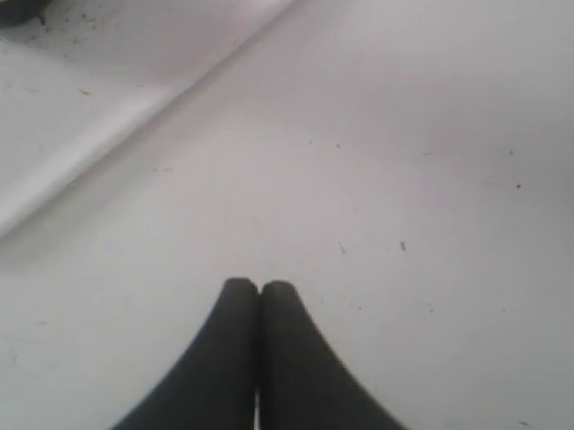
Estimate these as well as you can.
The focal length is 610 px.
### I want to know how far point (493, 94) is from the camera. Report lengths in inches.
Roughly 14.3 inches.

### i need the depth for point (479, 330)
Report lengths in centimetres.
Roughly 34.7 centimetres.

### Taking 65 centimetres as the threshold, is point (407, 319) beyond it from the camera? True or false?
False.

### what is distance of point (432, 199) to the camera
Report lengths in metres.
Roughly 0.349 metres.

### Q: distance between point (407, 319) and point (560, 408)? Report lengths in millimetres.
Roughly 96 millimetres.

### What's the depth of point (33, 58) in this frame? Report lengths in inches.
Roughly 12.4 inches.

